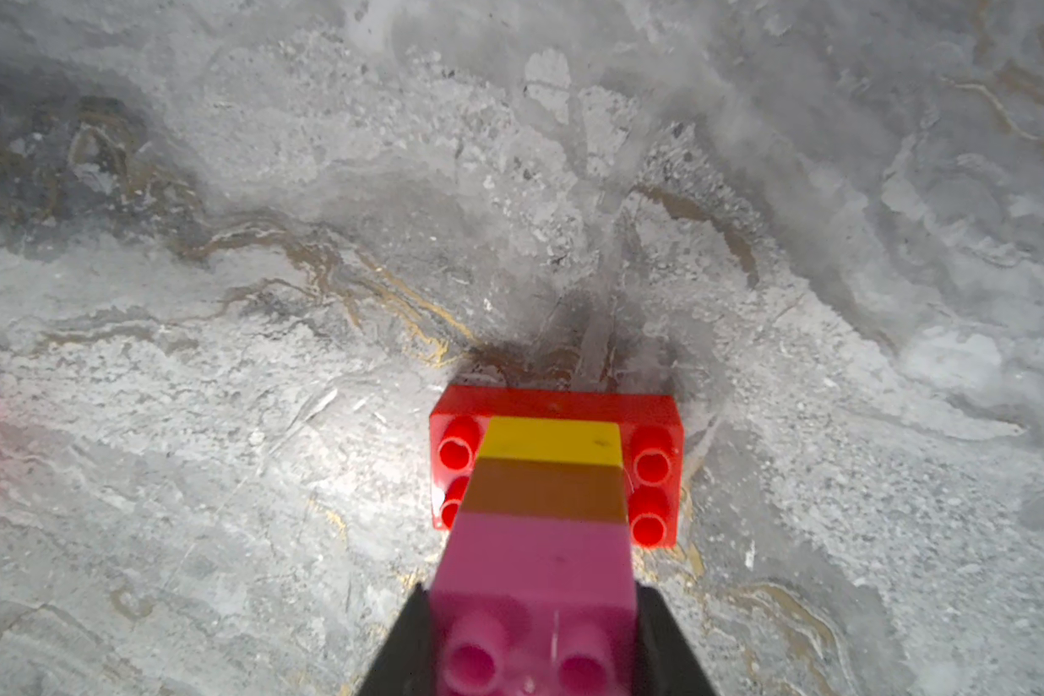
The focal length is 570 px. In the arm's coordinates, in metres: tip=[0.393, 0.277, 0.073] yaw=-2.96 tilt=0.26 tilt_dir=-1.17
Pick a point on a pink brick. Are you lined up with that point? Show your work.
Pink brick: at (532, 559)
Going straight down, the gripper lands at: (542, 624)
Error right in the picture ~ -0.002 m
Error up in the picture ~ 0.011 m
Picture right, in the arm's axes = (cos(yaw), sin(yaw)) = (cos(-2.96), sin(-2.96)) = (-0.984, -0.181)
Picture up, in the arm's axes = (-sin(yaw), cos(yaw)) = (0.181, -0.984)
Move = error right * picture right + error up * picture up = -0.002 * (-0.984, -0.181) + 0.011 * (0.181, -0.984) = (0.004, -0.010) m
Target = tip + move = (0.393, 0.277) + (0.004, -0.010) = (0.397, 0.267) m
Length of the move = sqrt(0.004**2 + (-0.010)**2) = 0.011 m
Lined up (within 0.02 m)? 0.011 < 0.02, so yes
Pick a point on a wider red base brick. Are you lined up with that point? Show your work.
Wider red base brick: at (550, 405)
Going straight down, the gripper lands at: (542, 624)
Error right in the picture ~ -0.002 m
Error up in the picture ~ 0.014 m
Picture right, in the arm's axes = (cos(yaw), sin(yaw)) = (cos(-2.96), sin(-2.96)) = (-0.984, -0.181)
Picture up, in the arm's axes = (-sin(yaw), cos(yaw)) = (0.181, -0.984)
Move = error right * picture right + error up * picture up = -0.002 * (-0.984, -0.181) + 0.014 * (0.181, -0.984) = (0.005, -0.013) m
Target = tip + move = (0.393, 0.277) + (0.005, -0.013) = (0.398, 0.264) m
Length of the move = sqrt(0.005**2 + (-0.013)**2) = 0.014 m
Lined up (within 0.02 m)? 0.014 < 0.02, so yes
